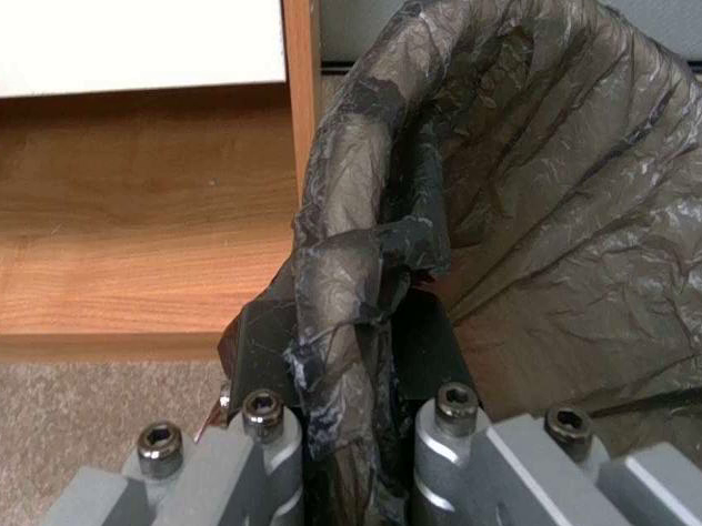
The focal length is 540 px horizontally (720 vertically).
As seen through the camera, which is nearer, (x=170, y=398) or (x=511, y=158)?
(x=511, y=158)

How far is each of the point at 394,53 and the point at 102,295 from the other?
1.185 ft

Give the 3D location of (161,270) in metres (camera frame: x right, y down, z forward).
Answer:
(-0.158, 0.004, 0.438)

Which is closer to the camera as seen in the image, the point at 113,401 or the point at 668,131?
the point at 668,131

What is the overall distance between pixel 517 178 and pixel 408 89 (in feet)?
0.236

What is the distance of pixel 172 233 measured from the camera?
45.4 centimetres

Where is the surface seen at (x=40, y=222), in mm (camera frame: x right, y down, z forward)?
(-274, -27, 452)

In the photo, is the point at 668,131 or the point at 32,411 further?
the point at 32,411

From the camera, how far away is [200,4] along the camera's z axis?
0.237 meters

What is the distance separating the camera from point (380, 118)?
0.132 metres

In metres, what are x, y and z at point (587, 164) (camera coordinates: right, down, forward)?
(0.079, -0.025, 0.193)

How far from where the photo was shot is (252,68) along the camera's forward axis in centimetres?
26.0

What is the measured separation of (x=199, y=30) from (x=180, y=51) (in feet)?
0.045

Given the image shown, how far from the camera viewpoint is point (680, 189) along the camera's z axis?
0.193 metres

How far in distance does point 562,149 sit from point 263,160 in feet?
1.107

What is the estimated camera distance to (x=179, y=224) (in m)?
0.457

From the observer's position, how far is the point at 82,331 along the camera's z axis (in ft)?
1.354

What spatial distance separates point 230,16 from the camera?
24.1cm

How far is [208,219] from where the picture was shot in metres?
0.461

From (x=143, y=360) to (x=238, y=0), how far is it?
1.011 ft
